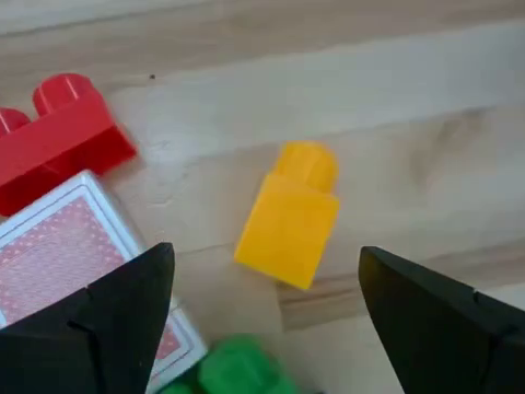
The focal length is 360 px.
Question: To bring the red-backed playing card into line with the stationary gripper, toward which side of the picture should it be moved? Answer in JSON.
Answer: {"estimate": "right"}

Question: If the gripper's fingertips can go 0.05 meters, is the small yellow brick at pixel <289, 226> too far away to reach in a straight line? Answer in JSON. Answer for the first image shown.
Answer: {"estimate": false}

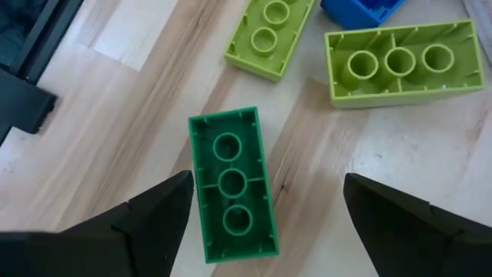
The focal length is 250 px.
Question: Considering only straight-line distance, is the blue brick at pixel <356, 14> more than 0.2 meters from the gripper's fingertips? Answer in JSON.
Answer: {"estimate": false}

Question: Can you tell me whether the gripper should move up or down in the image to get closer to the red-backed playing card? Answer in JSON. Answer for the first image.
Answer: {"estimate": "down"}

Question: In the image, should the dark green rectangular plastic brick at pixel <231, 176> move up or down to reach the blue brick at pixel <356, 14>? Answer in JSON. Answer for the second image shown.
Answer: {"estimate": "up"}

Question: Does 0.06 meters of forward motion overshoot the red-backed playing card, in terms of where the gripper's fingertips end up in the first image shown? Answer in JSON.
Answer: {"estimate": true}

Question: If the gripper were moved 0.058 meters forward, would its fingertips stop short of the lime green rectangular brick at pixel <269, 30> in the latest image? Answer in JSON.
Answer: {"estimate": false}

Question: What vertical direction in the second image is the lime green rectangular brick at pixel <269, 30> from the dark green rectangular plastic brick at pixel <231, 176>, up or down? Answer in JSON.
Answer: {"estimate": "up"}

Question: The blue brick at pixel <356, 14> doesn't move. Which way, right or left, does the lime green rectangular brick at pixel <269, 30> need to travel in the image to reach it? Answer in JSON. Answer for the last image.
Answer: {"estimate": "right"}

